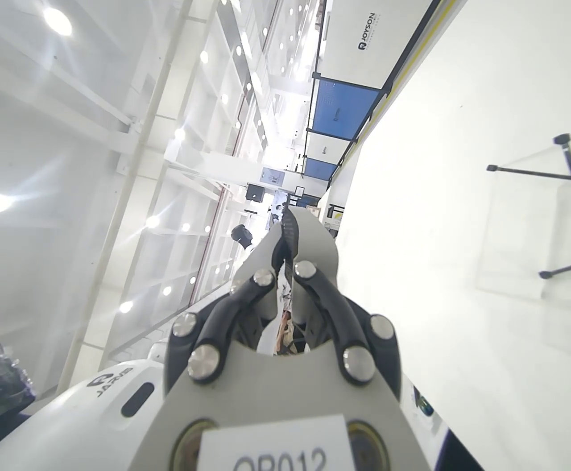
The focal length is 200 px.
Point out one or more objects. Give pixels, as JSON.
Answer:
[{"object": "clear tray", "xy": [513, 250]}, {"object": "zip ties", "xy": [527, 172]}]

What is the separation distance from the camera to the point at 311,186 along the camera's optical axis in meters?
4.262

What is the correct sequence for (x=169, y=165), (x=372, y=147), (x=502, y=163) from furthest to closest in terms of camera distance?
(x=169, y=165) > (x=372, y=147) > (x=502, y=163)

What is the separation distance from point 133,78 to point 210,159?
1.467 meters

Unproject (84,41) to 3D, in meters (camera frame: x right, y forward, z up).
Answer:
(-2.593, 2.342, 2.143)

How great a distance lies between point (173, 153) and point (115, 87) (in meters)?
1.016

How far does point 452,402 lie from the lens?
0.174 metres

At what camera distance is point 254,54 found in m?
4.374

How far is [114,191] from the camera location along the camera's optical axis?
10.280 feet

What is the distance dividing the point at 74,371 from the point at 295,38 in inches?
314.43

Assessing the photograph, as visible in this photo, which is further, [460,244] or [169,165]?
[169,165]

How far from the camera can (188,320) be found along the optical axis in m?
0.072

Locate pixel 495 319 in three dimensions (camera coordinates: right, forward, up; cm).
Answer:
(15.8, 16.1, -8.0)

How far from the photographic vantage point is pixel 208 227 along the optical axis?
4894 millimetres

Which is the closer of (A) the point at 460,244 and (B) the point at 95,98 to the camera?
(A) the point at 460,244

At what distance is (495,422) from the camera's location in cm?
13.8

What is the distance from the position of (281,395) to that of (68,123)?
394.3cm

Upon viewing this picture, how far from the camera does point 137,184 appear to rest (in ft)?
10.360
